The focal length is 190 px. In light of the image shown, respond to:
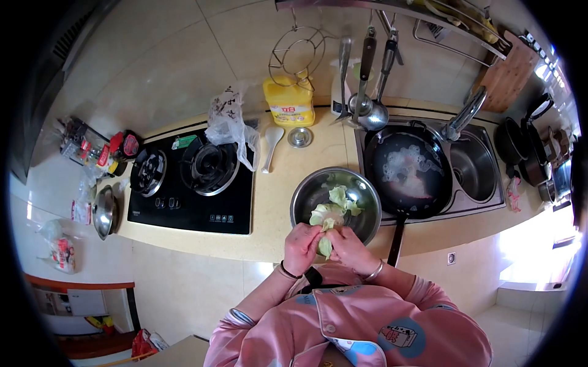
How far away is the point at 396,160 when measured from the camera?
0.623 metres

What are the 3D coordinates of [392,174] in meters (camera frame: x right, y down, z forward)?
(0.336, -0.036, 0.612)

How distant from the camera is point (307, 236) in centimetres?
36.2

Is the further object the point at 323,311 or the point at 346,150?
the point at 346,150

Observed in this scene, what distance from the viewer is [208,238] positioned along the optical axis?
605 mm

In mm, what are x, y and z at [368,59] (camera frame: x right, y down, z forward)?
(149, -264, 313)

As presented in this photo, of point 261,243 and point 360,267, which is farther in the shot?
point 261,243

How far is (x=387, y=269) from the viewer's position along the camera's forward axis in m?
0.329

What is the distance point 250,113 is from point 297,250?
1.757 ft

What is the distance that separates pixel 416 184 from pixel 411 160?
96 millimetres

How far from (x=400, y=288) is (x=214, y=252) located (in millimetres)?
578

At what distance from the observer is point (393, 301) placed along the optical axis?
222mm

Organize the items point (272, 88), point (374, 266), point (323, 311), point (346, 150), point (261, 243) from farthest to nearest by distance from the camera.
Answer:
1. point (346, 150)
2. point (261, 243)
3. point (272, 88)
4. point (374, 266)
5. point (323, 311)

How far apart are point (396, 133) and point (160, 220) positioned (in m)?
1.053

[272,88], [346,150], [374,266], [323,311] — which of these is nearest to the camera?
[323,311]

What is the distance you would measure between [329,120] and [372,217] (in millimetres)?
378

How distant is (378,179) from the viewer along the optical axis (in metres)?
0.622

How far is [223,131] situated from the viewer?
564mm

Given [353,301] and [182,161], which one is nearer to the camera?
[353,301]

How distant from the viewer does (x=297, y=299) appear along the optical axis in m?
0.308

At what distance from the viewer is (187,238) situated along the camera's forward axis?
2.021 feet

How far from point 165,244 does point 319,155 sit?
0.714 m

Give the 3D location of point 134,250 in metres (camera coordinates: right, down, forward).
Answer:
(-1.847, 0.739, 1.426)
